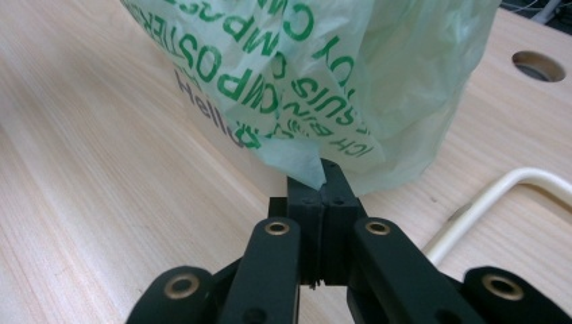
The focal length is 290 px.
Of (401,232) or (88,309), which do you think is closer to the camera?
(401,232)

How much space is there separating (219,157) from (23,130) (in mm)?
157

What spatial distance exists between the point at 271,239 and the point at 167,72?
24.8 cm

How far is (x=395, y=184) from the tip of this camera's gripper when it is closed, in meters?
0.100

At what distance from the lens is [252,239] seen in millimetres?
69

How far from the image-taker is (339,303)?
0.167 m

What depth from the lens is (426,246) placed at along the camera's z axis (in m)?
0.187

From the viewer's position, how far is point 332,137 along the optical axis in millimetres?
99

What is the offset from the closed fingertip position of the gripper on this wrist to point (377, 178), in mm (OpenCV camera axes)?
(46, 4, 63)

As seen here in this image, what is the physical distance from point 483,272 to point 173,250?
0.166 m

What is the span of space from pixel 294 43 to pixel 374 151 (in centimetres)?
6.7

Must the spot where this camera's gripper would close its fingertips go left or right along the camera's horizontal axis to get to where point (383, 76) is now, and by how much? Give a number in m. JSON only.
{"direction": "right", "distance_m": 0.031}

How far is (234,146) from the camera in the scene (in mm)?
188

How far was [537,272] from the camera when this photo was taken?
0.181 m

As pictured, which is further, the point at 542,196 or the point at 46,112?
the point at 46,112

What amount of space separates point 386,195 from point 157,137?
178 mm

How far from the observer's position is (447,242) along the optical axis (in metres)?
0.172

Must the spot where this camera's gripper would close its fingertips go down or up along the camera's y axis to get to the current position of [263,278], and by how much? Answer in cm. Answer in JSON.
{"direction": "down", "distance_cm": 1.6}

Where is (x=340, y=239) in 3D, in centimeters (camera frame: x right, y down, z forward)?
(1.5, 2.2, 8.1)

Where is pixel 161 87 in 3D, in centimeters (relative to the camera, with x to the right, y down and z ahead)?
(-11.0, -6.6, 25.9)

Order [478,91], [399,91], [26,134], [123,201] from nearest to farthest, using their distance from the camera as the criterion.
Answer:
1. [399,91]
2. [123,201]
3. [26,134]
4. [478,91]

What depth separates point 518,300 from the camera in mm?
54

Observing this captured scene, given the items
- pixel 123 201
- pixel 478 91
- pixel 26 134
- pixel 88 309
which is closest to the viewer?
pixel 88 309

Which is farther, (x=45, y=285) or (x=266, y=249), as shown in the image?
(x=45, y=285)

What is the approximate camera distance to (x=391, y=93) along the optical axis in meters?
0.127

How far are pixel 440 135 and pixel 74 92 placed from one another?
0.289 m

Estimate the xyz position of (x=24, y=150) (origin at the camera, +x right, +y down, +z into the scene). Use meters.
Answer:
(-0.195, -0.008, 0.217)
